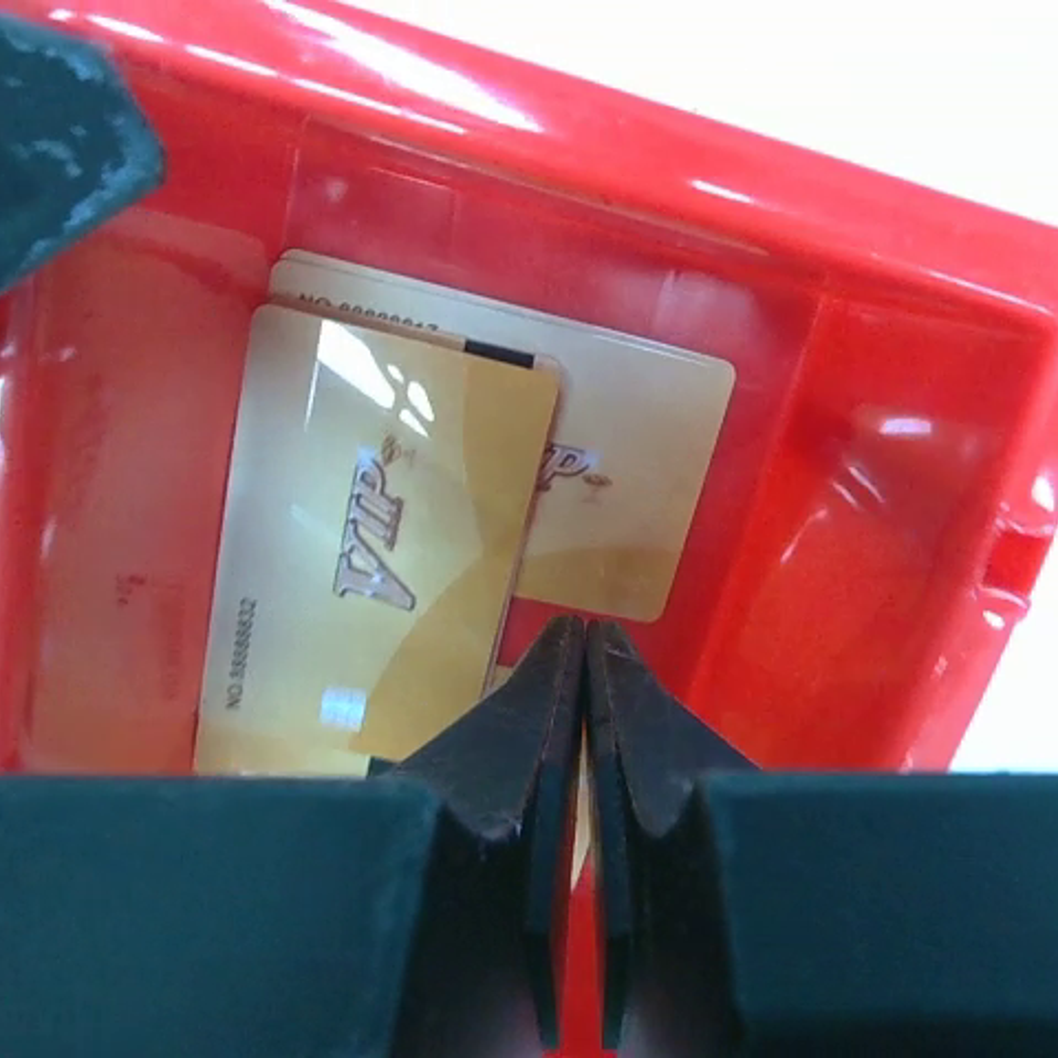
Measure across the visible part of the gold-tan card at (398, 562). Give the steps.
Physical size ≈ 5.7 cm
Opposite edges: (223, 535), (513, 581)
Size in pixels = √((513 − 223)² + (581 − 535)²) = 294 px
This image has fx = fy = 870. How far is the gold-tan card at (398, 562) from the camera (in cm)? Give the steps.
Distance = focal length × physical size ÷ size in pixels = 870 × 5.7 ÷ 294 = 16.9 cm
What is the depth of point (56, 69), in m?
0.076
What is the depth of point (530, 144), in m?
0.088
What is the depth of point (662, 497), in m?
0.179
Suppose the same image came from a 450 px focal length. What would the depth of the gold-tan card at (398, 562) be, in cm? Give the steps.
Distance = focal length × physical size ÷ size in pixels = 450 × 5.7 ÷ 294 = 8.7 cm
